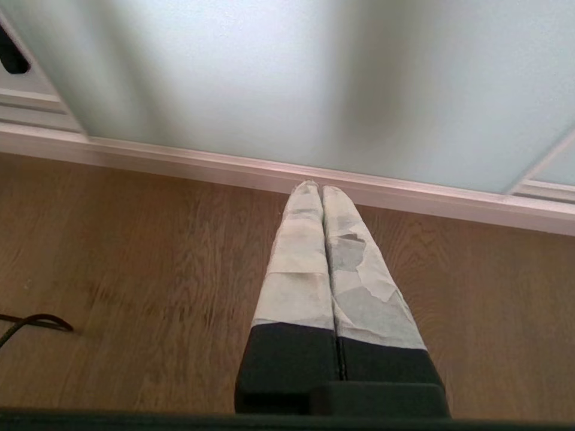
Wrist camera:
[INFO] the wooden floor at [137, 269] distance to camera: 0.701 m
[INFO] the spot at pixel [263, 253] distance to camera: 0.713 m
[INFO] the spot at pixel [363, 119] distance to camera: 0.596 m
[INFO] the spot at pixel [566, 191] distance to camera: 0.698 m
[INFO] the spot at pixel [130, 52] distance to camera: 0.541 m
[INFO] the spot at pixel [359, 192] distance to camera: 0.743 m
